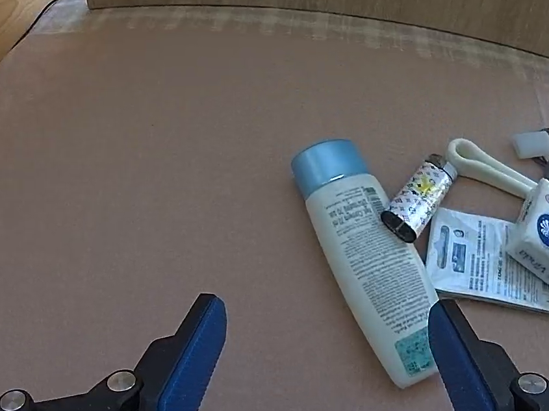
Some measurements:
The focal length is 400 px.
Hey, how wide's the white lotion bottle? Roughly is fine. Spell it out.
four centimetres
